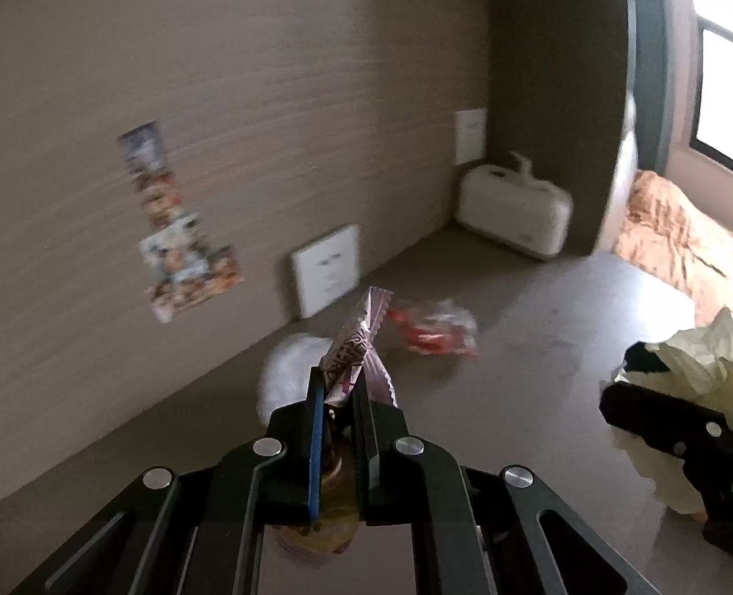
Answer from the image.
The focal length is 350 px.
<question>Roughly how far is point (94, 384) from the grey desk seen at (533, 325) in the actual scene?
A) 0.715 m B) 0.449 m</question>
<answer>B</answer>
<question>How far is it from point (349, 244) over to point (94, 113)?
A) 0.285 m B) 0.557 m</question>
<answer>A</answer>
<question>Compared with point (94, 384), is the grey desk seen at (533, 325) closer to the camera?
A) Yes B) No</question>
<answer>B</answer>
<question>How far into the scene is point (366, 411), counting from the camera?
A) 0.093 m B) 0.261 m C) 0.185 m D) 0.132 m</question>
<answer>A</answer>
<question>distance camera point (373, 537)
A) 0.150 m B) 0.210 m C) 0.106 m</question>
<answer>B</answer>
